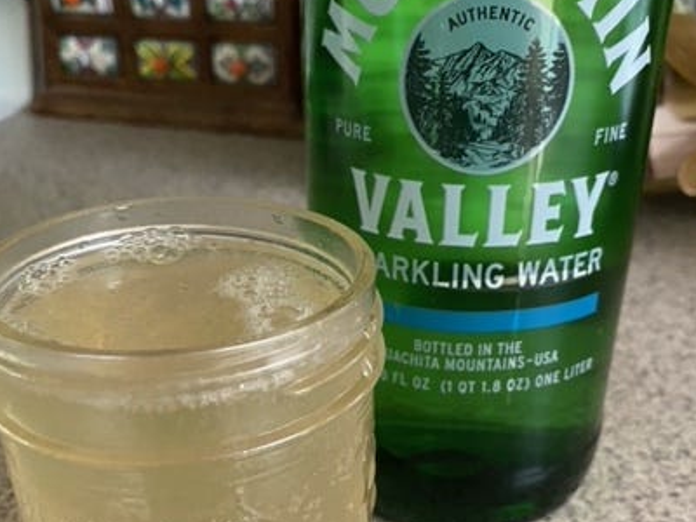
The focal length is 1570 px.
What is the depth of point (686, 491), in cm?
38.3
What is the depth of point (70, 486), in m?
0.28
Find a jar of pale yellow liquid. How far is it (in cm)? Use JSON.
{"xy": [188, 460], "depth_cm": 27.4}
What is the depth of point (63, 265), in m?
0.31
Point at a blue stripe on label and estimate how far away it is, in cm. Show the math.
Location: (491, 317)
Endpoints: (387, 321), (597, 310)
Apparent span = √((597 − 387)² + (321 − 310)²) = 210 px
Real span ≈ 4.6 cm
Depth = focal length × real span / apparent span = 1570 × 4.6 / 210 = 34.4 cm
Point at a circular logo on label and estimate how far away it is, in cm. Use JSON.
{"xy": [486, 80], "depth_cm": 31.4}
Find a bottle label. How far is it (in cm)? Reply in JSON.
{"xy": [489, 89], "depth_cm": 31.4}
